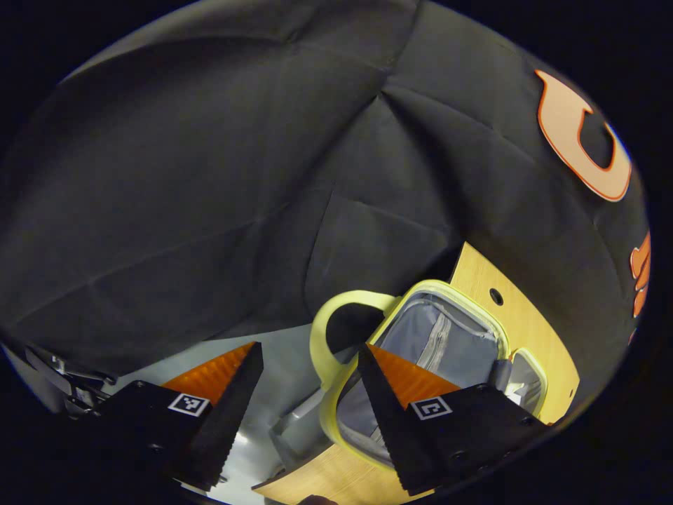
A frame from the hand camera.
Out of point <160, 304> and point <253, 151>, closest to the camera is point <253, 151>.
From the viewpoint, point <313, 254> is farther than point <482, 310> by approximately 44.1 centimetres.
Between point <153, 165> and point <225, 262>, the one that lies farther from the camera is point <225, 262>.
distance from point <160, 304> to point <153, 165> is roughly 40.8 centimetres
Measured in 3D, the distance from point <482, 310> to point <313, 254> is 55.9 centimetres.
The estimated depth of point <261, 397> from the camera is 73.3 centimetres.
